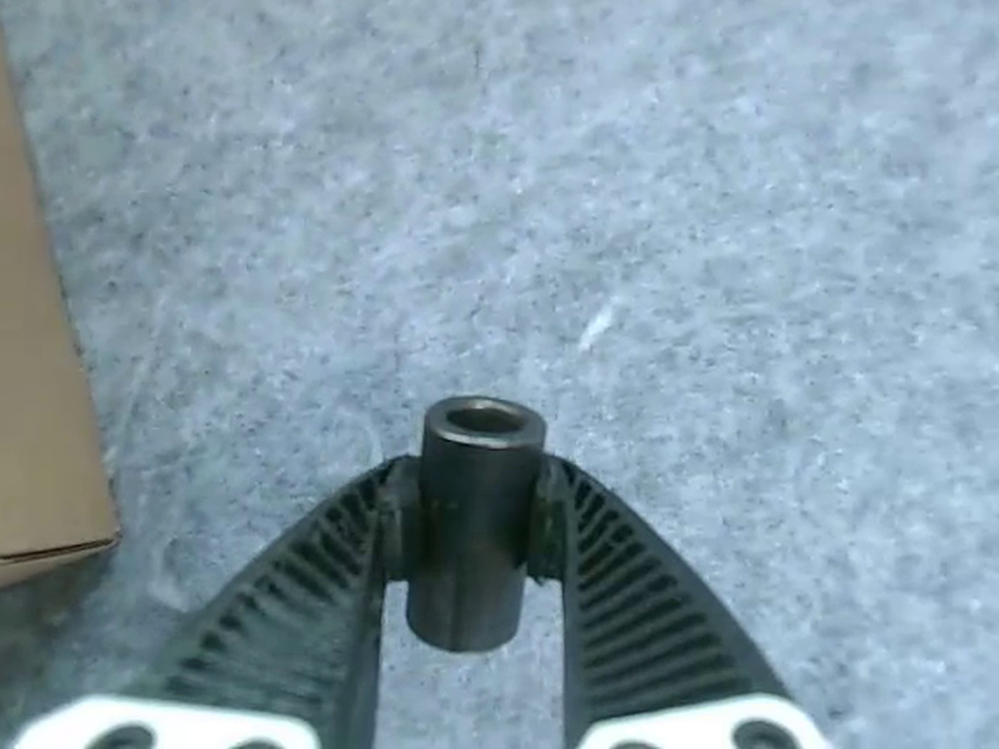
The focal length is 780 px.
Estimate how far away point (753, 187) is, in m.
0.17
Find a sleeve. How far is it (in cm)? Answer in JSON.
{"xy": [468, 566], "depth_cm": 11.7}
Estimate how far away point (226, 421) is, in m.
0.18
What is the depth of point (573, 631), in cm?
8.9
